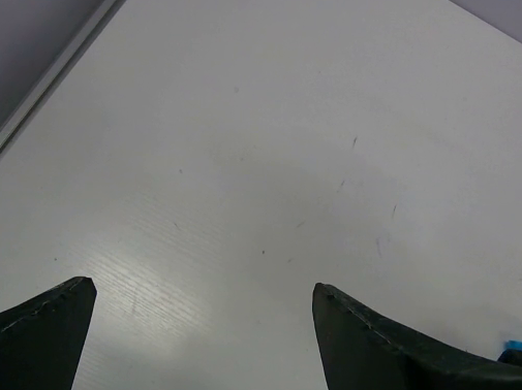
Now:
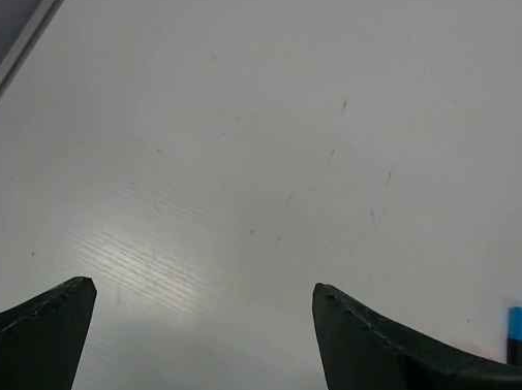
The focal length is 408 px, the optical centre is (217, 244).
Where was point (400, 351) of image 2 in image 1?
on the gripper
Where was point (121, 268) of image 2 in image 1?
[138, 279]
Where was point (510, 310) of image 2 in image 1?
[505, 343]
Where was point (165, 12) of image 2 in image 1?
[194, 46]
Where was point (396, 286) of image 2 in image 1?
[398, 313]
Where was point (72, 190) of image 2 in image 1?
[97, 202]
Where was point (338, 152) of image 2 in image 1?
[347, 183]
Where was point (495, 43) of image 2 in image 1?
[494, 95]
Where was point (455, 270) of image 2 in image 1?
[454, 302]
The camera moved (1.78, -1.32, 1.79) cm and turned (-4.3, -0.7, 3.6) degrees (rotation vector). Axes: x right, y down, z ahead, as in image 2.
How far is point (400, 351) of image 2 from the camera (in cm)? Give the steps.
Same point in image 1: it moves with the camera, so can't triangulate
Depth by eye ≈ 8.3 cm
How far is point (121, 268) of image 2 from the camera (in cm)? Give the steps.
Same point in image 1: (138, 279)
Lens distortion: small
Corrected for the turn = (138, 279) rotated by (4.3, 0.7, -3.6) degrees = (145, 253)
Parallax in x = 145 − 121 = 24 px
Pixels from centre = 145 − 217 = -72 px
Depth = (focal length × move right − pixels from centre × move ahead) ÷ parallax = (408 × 1.78 − (-72) × 1.79) ÷ 24 = (726.24 − (-128.88)) ÷ 24 = 855.12 ÷ 24 = 35.6 cm
